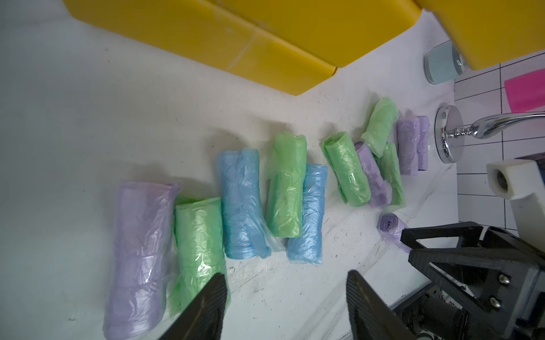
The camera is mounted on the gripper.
Q: To grab the blue roll @ column 305, row 246, do I steer left or right?
A: Right
Q: The purple roll @ column 144, row 210 closer than 6.6 cm to the fingertips?
A: No
Q: left/right distance from the fingertips to the green roll @ column 339, row 150
(Unit: centimeters)
A: 7.9 cm to the right
Q: Quick check: fingertips to the green roll @ column 339, row 150, along the approach axis, how far, in centimeters?
A: 18.1 cm
Q: Looking down the gripper's axis, how far ahead of the tips is the blue roll @ column 305, row 246, in centimeters?
A: 10.0 cm
